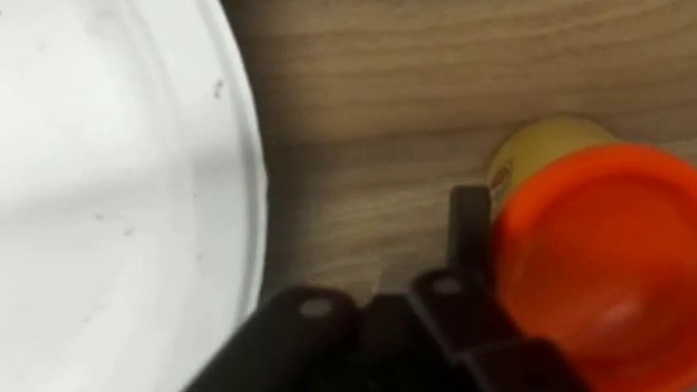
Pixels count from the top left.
Question: How far from the camera would you say the orange lid at column 629, row 281 is?
Answer: about 153 mm

Question: What's the depth to the spot at pixel column 222, row 68?
Answer: about 180 mm

Question: Tell me the distance from the viewpoint to the spot at pixel column 516, row 307.
Answer: about 154 mm

Question: How far from the camera would you say the spot at pixel column 303, row 229 is?
Answer: about 214 mm

Question: What distance is the spot at pixel column 655, row 139 from the camera at?
Answer: about 200 mm

Question: So how far is the spot at pixel column 516, row 307 from the orange lid at column 629, row 281?
Answer: about 21 mm

Question: is the camera less than 84 mm away from the spot at pixel column 357, row 76
Yes or no?
Answer: no

